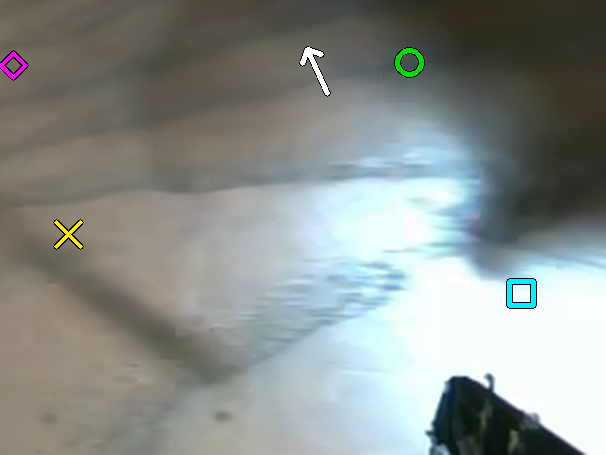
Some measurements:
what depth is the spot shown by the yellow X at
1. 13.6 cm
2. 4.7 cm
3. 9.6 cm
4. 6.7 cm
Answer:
1
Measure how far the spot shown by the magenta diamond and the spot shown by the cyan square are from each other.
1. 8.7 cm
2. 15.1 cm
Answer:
1
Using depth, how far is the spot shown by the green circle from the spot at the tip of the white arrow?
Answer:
1.4 cm
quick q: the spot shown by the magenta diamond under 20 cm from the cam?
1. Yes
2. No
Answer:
1
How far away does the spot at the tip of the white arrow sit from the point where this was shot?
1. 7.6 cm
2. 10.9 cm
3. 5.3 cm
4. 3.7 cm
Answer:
2
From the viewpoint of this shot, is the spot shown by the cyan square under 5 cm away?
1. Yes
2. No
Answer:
2
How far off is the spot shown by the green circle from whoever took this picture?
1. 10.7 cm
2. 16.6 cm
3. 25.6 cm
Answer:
1
